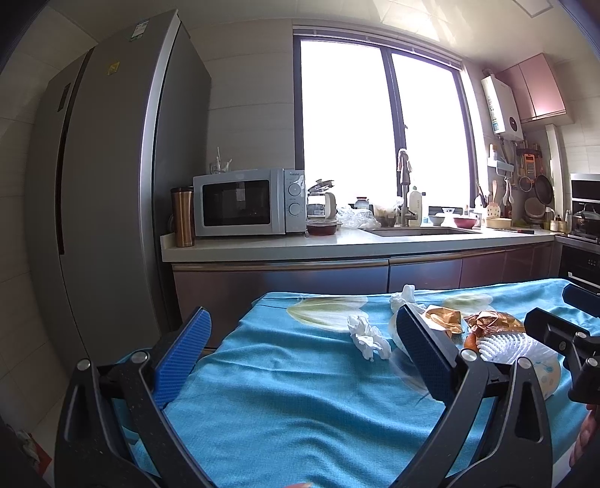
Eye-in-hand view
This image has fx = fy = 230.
[request] Need to know the nearer one: the spot at (x=325, y=318) or the spot at (x=384, y=152).
[reply] The spot at (x=325, y=318).
[request] Could you tell me how far apart the spot at (x=401, y=381) and the spot at (x=112, y=239) really are? Round it.
[reply] About 80 cm.
[request] If you measured from the camera, how much farther would the spot at (x=407, y=197) be than the spot at (x=401, y=381)? Round it.
[reply] About 98 cm.
[request] So how much further back is the spot at (x=179, y=156) than the spot at (x=112, y=239), then? Round it.
[reply] About 24 cm.
[request] What's the distance from my viewpoint to the spot at (x=464, y=225)? Round it.
[reply] About 113 cm.
[request] Based on this photo, what's the distance between the spot at (x=407, y=197) and the spot at (x=325, y=318)? Round it.
[reply] About 105 cm.
